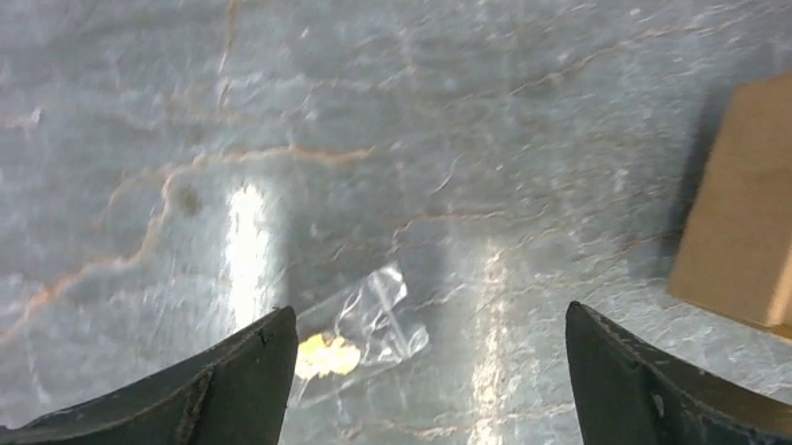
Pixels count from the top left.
Q1. Still short of the box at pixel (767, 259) after the jaws advance 20 mm straight ahead? (Y/N)
A1. Y

Q2. How far is the box laterally from where the fingertips are?
A2. Roughly 120 mm to the right for the box.

